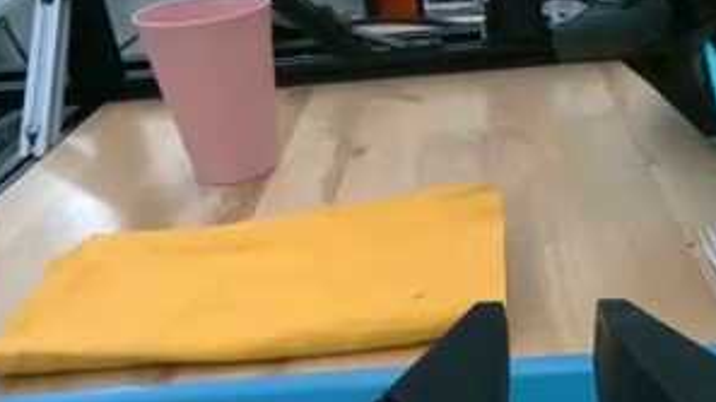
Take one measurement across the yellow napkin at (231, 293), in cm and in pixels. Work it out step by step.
True size: about 22.7 cm
Edge pixels: (8, 326), (501, 254)
Size in pixels = sqrt((501 - 8)^2 + (326 - 254)^2) = 498 px
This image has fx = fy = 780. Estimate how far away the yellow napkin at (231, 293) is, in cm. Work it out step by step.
Depth = focal length * true size / size in pixels = 780 * 22.7 / 498 = 35.6 cm
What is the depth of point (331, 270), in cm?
37.9
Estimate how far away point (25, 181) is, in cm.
53.0
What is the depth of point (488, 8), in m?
0.656
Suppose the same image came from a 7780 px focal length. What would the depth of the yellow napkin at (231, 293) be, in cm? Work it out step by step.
Depth = focal length * true size / size in pixels = 7780 * 22.7 / 498 = 354.6 cm
